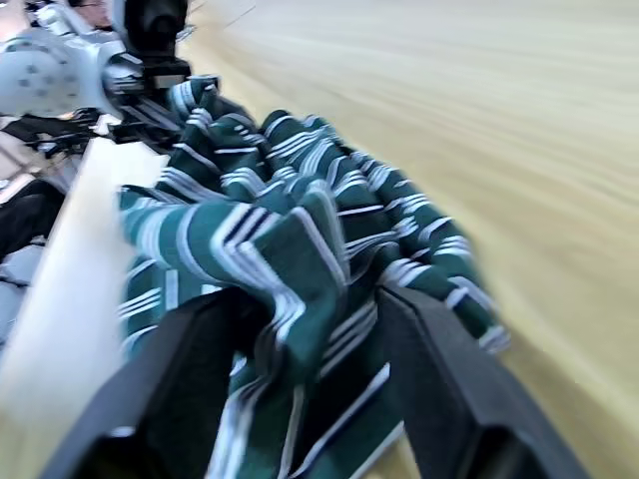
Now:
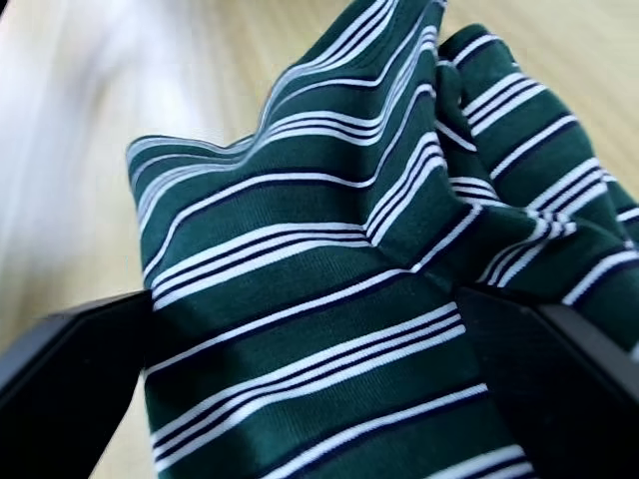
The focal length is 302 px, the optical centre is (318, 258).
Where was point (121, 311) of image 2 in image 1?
on the gripper
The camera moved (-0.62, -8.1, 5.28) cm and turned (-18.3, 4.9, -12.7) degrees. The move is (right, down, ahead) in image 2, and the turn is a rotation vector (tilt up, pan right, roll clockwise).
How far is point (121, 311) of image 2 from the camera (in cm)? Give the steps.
Match in image 1: it moves with the camera, so can't triangulate
Depth ≈ 7.7 cm
